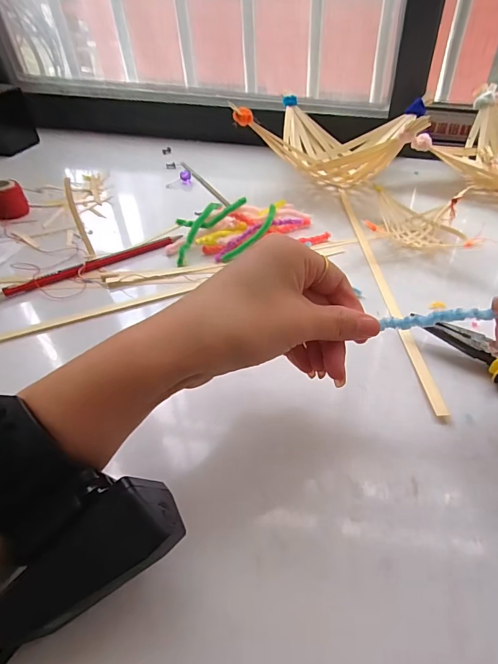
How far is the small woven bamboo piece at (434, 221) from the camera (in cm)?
42.7
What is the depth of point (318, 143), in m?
0.45
